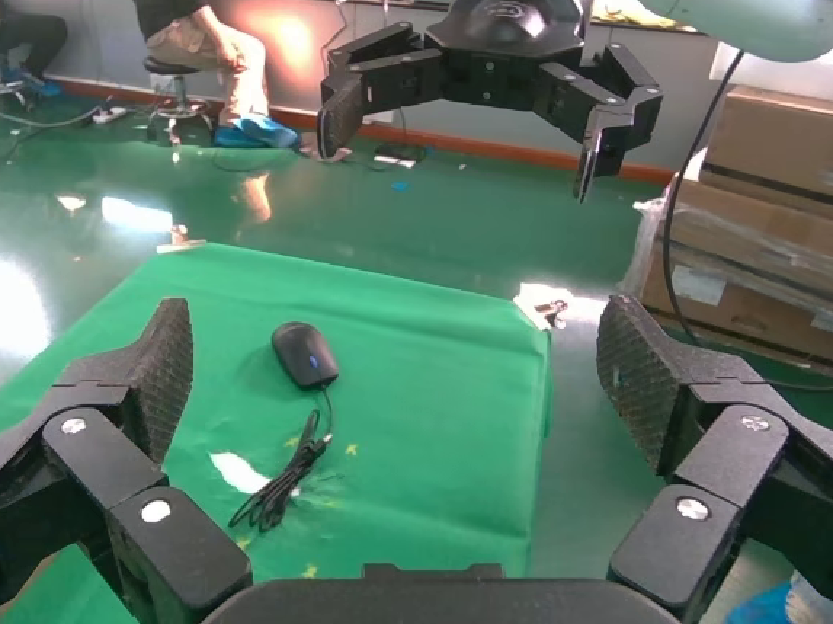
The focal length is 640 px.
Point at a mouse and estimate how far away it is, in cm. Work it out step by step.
Location: (304, 355)
Endpoints: (282, 367), (327, 344)
Apparent size = √((327 − 282)² + (367 − 344)²) = 51 px
Real size ≈ 6.1 cm
Depth = focal length × real size ÷ apparent size = 640 × 6.1 ÷ 51 = 76.5 cm
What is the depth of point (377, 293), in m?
0.911
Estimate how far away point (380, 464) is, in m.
0.653
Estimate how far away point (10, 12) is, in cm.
401.0
